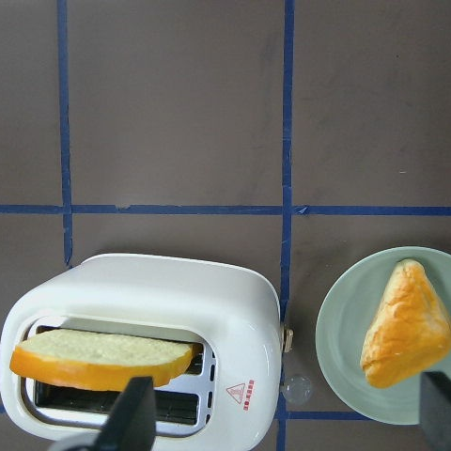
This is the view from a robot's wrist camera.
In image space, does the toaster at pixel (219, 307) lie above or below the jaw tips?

Above.

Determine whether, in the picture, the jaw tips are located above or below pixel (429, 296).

Below.

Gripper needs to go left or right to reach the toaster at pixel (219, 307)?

Left.

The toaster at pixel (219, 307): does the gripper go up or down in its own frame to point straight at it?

Down.

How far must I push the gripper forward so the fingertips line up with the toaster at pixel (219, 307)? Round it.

0.17 m.

